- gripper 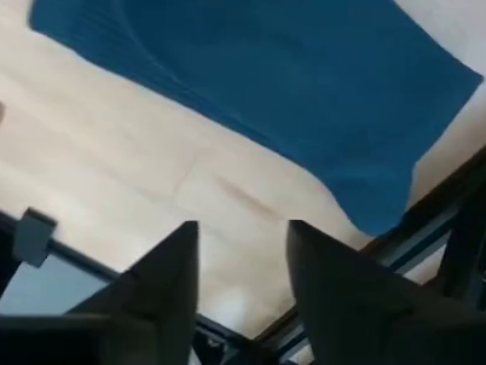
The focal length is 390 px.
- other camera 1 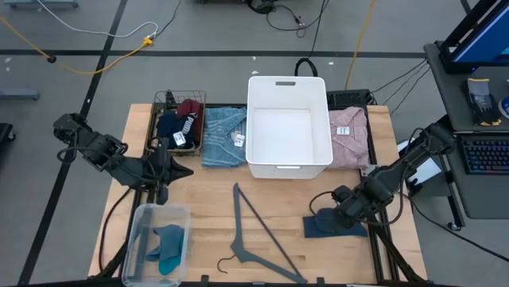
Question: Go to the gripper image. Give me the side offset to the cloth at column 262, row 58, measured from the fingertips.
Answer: Close to 2.0 centimetres right.

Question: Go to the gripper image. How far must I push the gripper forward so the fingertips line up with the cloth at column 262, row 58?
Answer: Something like 11.4 centimetres.

